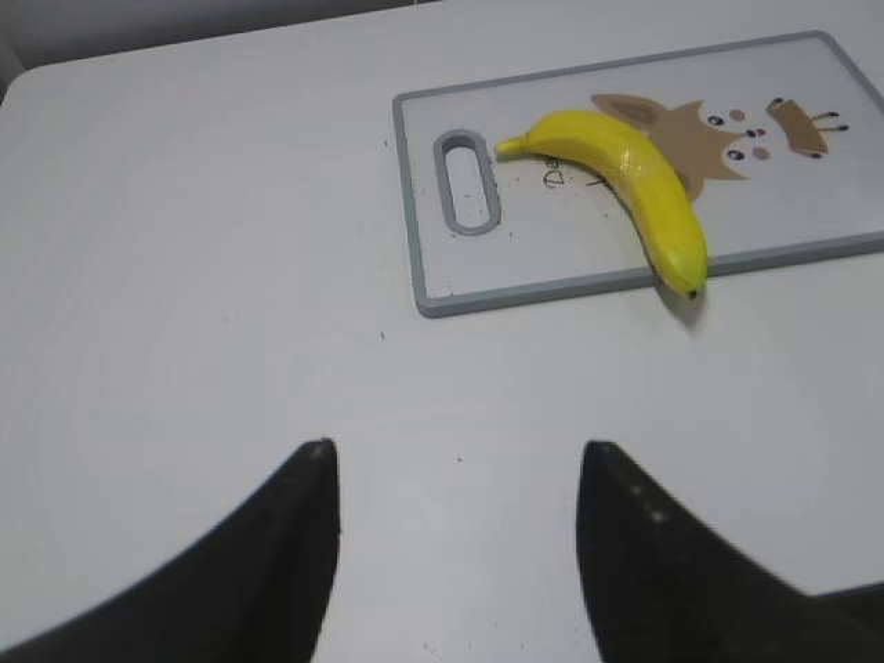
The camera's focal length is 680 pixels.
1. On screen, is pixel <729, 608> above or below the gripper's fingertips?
below
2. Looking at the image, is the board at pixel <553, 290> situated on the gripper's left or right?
right
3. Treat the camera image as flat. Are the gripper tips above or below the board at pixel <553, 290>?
below
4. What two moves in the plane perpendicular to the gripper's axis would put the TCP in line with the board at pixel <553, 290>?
right: 6.4 cm, down: 6.7 cm
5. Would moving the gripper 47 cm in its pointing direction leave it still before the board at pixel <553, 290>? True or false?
false
